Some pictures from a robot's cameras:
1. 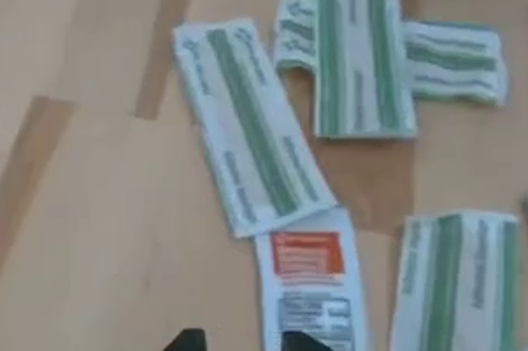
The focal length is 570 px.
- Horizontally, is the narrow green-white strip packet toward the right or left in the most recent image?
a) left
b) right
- b)
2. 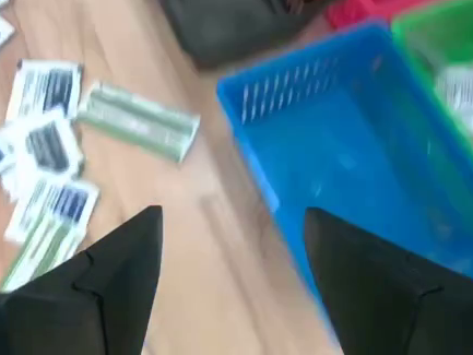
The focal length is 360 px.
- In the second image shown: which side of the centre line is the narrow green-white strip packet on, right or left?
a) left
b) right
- a)
